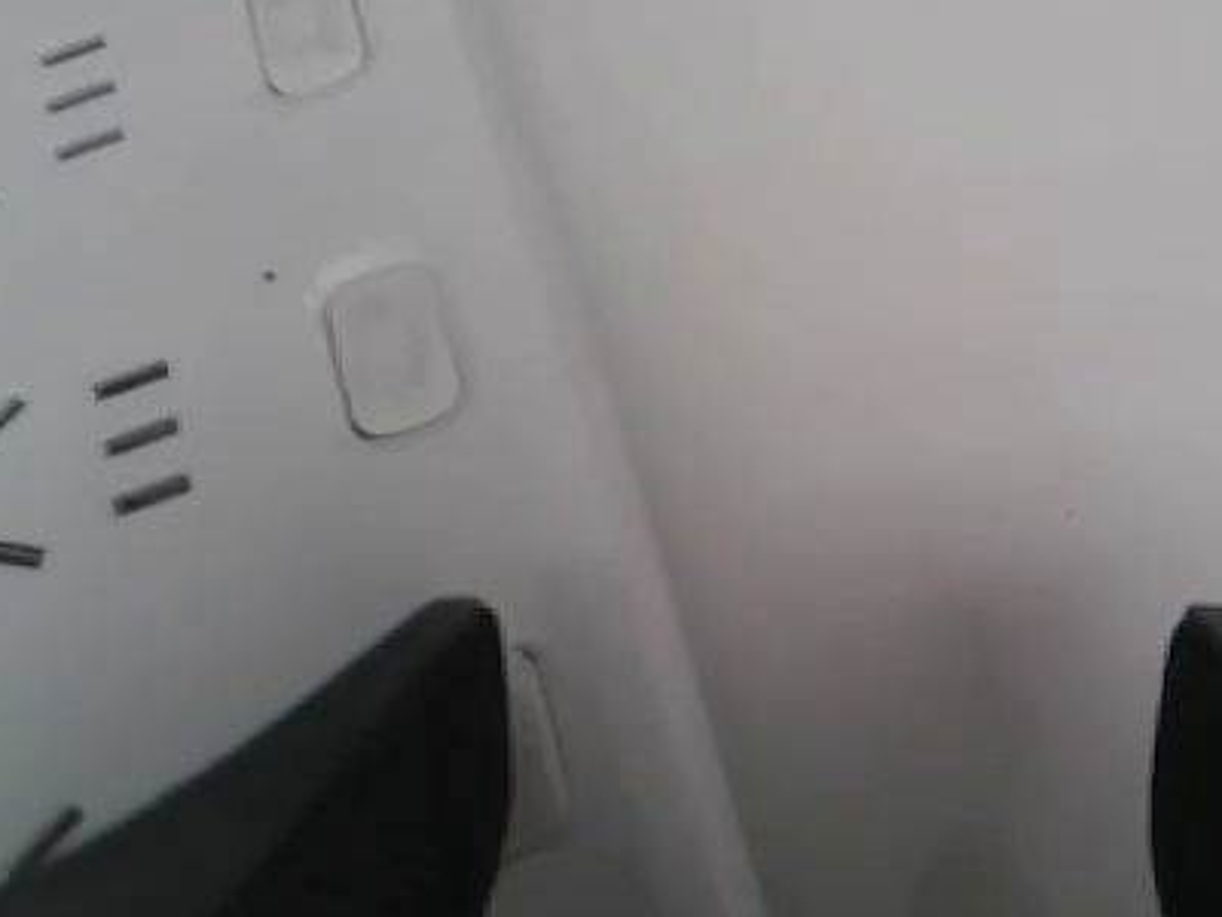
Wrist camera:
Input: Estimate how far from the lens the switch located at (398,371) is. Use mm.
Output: Approximately 147 mm.
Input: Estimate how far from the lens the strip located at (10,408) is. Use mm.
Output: Approximately 151 mm.
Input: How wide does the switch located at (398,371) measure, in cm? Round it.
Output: Approximately 1 cm.
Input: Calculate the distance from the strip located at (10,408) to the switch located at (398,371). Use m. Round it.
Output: Approximately 0.04 m.
